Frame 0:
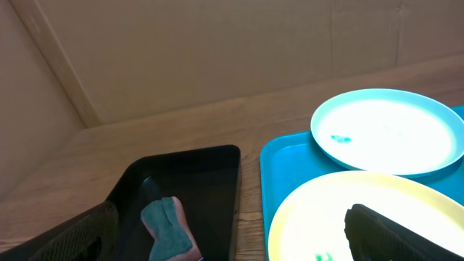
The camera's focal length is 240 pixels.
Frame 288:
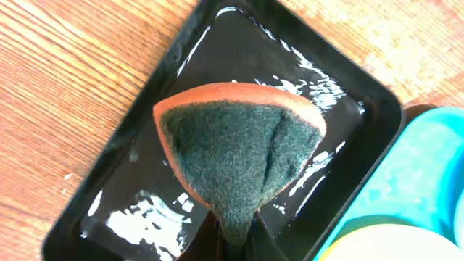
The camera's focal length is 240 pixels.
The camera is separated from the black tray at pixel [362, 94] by 22 cm.
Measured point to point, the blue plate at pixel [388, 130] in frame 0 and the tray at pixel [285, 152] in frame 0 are 15 cm apart.
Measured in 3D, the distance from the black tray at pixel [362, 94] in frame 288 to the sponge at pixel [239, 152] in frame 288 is 20 cm.
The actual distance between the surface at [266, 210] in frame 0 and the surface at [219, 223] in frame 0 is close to 6 cm.
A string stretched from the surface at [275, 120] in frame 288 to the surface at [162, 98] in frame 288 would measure 17 cm.
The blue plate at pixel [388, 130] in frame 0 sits 34 cm from the camera.
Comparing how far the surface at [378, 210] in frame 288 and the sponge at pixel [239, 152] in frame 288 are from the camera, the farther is the surface at [378, 210] in frame 288.
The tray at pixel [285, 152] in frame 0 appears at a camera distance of 37 cm.
